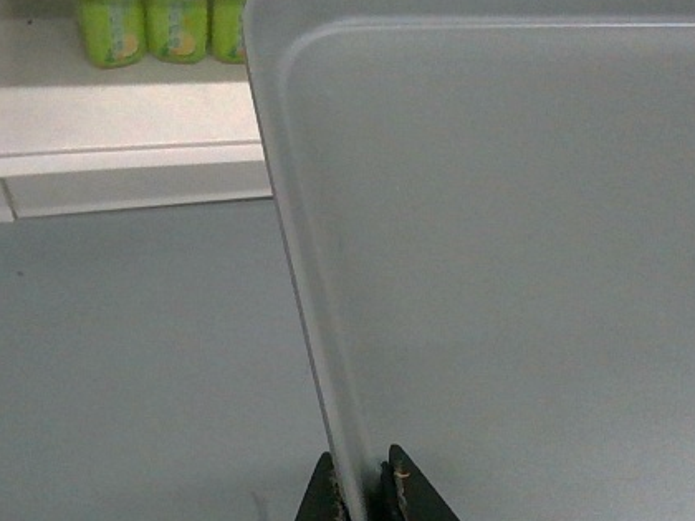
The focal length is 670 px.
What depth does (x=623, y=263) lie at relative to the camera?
0.442 feet

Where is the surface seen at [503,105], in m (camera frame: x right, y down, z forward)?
(0.035, -0.035, 0.158)

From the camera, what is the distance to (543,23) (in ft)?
0.583

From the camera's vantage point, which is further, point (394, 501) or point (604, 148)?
point (604, 148)

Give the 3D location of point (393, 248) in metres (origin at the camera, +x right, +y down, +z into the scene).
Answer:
(0.008, -0.002, 0.128)

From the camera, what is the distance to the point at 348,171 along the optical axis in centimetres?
13.8

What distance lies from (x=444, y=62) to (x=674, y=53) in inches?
2.54

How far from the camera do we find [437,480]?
0.101 metres

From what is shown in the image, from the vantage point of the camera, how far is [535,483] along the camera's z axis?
104mm

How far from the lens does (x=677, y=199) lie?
0.490ft

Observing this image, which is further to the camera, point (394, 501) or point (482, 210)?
point (482, 210)

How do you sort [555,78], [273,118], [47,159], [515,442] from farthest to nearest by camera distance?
[47,159]
[555,78]
[273,118]
[515,442]

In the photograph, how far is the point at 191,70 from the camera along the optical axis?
115.2cm

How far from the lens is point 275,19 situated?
151mm

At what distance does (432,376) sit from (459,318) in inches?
0.53

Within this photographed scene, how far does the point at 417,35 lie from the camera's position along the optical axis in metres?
0.166

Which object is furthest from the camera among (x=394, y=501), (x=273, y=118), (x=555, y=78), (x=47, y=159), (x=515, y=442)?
(x=47, y=159)

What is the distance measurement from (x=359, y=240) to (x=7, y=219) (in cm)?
114.8

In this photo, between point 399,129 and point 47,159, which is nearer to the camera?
point 399,129

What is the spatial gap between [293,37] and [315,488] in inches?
4.29

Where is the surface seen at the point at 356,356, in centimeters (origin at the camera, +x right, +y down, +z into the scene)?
(0.1, 1.6, 11.2)

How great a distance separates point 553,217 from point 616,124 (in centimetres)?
3.7
